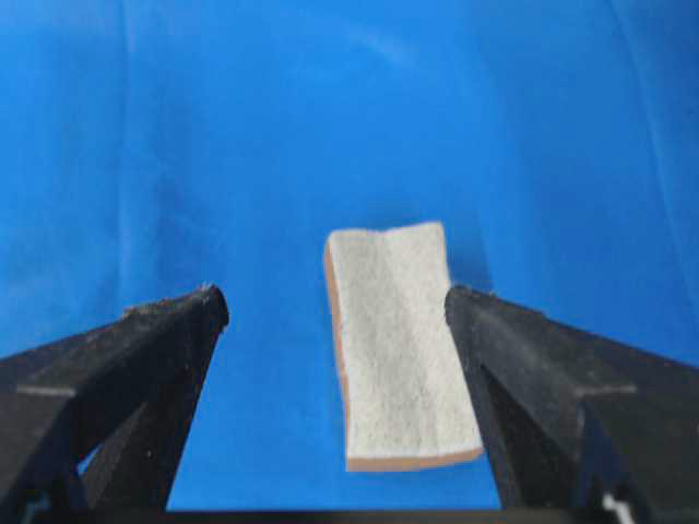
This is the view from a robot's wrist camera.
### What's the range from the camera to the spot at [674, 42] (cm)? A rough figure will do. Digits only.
41

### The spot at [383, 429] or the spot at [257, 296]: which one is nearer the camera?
spot at [383, 429]

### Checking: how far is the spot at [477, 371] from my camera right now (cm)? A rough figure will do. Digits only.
14

